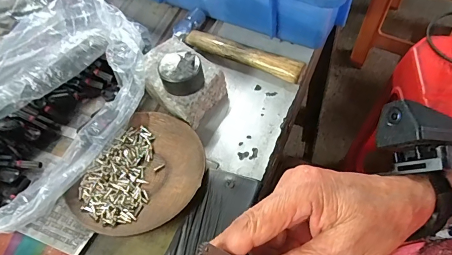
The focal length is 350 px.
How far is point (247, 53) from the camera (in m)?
0.363
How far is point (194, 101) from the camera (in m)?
0.306
